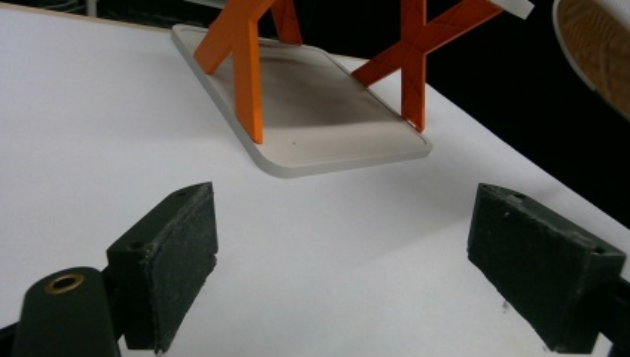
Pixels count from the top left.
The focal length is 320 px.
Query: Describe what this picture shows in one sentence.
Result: Two dark gripper jaws are spread apart over a white surface, with a grey base carrying crossed orange supports beyond them.
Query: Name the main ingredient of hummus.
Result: Chickpeas
Query: What's the camera depth reading for the grey base plate at x=335, y=127?
Result: ~33.7 cm
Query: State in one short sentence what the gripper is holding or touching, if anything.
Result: The gripper is open and isn't holding anything.
Query: Does pixel x=92, y=156 sit beyond the 9 cm mark from the camera?
Result: yes
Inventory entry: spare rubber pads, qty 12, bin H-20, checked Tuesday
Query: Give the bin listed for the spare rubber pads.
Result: H-20
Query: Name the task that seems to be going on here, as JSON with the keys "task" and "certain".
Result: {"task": "possibly approaching the object with orange supports on a grey base", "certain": false}
